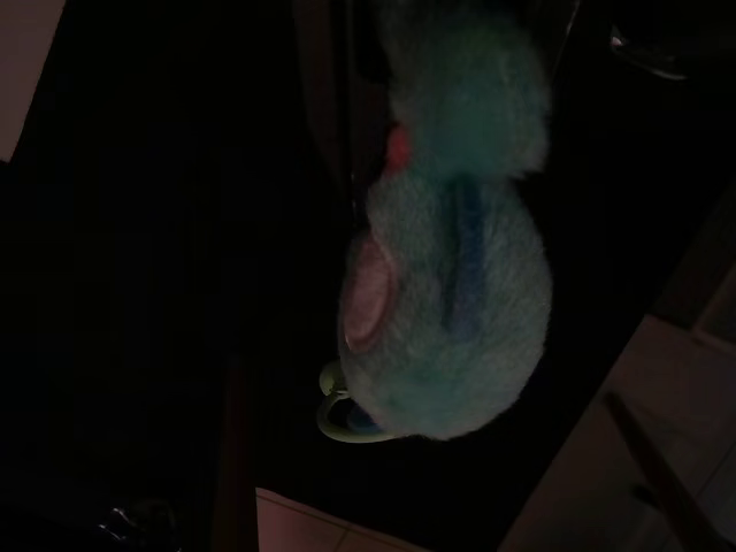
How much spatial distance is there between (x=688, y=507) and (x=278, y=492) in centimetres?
65.4

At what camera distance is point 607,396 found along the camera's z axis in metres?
0.869

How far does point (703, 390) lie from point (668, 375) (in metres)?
0.088

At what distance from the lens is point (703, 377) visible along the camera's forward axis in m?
0.895

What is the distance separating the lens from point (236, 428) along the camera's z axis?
585 mm

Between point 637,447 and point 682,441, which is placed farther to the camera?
point 682,441

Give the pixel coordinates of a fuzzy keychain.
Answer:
(455, 298)

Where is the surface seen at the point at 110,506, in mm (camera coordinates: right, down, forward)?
(-469, 395, 827)

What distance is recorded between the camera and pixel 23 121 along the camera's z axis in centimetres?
63.6

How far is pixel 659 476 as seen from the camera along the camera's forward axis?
25.10 inches

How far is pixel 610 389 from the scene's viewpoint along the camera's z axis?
2.855 feet

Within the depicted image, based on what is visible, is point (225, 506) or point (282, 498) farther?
point (282, 498)

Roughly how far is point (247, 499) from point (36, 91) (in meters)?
0.613

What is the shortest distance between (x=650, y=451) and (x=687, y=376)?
0.301 metres

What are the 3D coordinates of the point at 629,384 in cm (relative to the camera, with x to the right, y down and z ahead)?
(50.4, 18.6, 88.6)

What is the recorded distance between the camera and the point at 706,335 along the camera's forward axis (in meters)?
0.854

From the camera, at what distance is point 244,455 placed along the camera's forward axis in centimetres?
55.2
